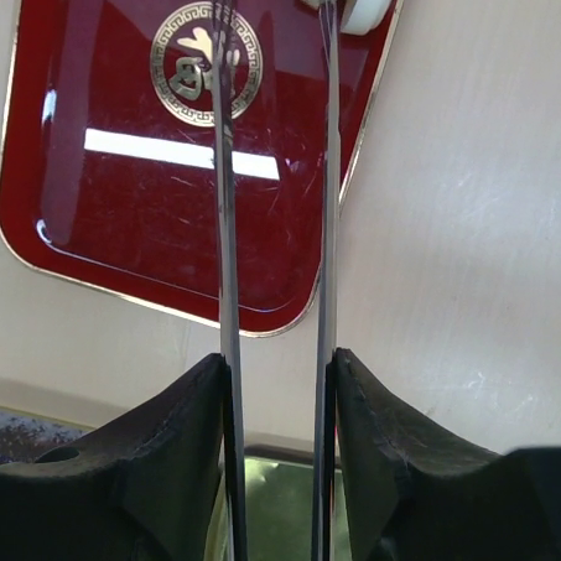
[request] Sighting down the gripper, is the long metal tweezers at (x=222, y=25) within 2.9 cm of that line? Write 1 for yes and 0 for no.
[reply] 0
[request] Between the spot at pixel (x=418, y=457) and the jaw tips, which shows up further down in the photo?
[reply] In the photo, the spot at pixel (x=418, y=457) appears further down.
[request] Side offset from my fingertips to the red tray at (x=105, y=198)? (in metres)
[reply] 0.094 m to the left, roughly.
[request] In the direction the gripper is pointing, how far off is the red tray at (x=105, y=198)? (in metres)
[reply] 0.124 m or so.
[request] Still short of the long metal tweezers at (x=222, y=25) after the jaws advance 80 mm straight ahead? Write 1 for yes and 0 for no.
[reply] 1
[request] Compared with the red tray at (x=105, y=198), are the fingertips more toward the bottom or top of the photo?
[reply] The fingertips are nearer the bottom of the photo than the red tray at (x=105, y=198).
